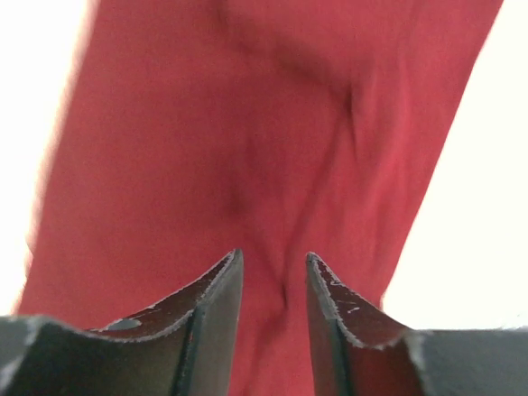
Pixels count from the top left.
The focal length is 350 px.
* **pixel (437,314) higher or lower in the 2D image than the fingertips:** lower
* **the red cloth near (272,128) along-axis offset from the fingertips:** 0.102 metres
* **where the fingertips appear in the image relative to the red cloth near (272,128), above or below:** below
